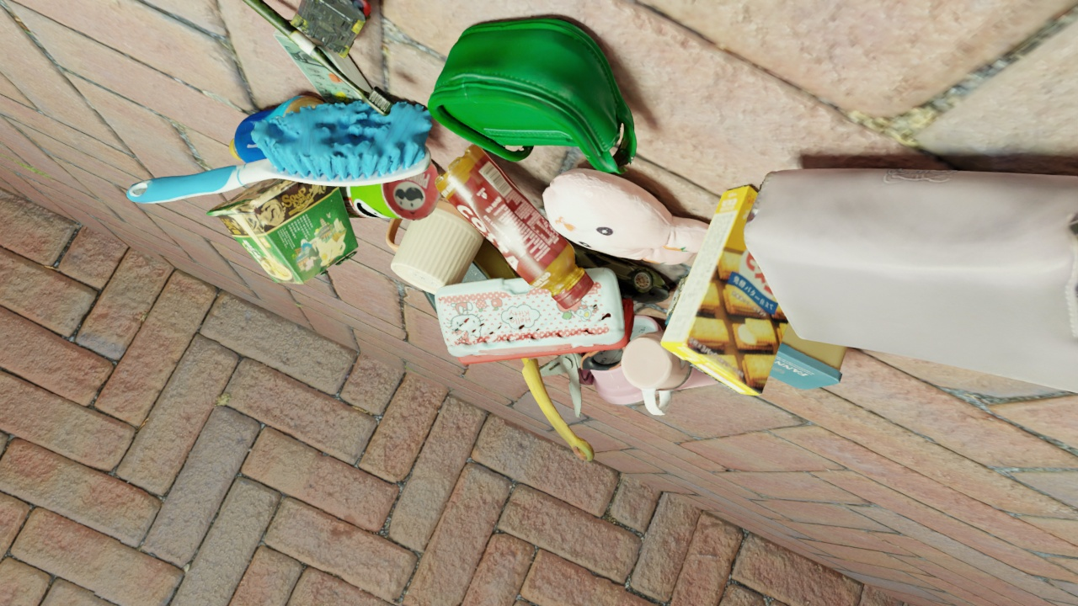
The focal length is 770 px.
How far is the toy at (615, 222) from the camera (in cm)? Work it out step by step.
Edges: (545, 189), (699, 250)
Physical size ≈ 14.8 cm
Apparent size = √((699 - 545)² + (250 - 189)²) = 166 px
Depth = focal length · physical size / apparent size = 770 · 14.8 / 166 = 68.7 cm
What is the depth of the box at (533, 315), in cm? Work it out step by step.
Edges: (439, 325), (631, 304)
Physical size ≈ 20.6 cm
Apparent size = √((631 - 439)² + (325 - 304)²) = 193 px
Depth = focal length · physical size / apparent size = 770 · 20.6 / 193 = 82.2 cm
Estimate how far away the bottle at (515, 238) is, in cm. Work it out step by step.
Edges: (452, 162), (582, 298)
Physical size ≈ 17.9 cm
Apparent size = √((582 - 452)² + (298 - 162)²) = 188 px
Depth = focal length · physical size / apparent size = 770 · 17.9 / 188 = 73.3 cm
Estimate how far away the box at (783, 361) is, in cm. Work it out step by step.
Edges: (670, 304), (841, 378)
Physical size ≈ 18.8 cm
Apparent size = √((841 - 670)² + (378 - 304)²) = 186 px
Depth = focal length · physical size / apparent size = 770 · 18.8 / 186 = 77.8 cm
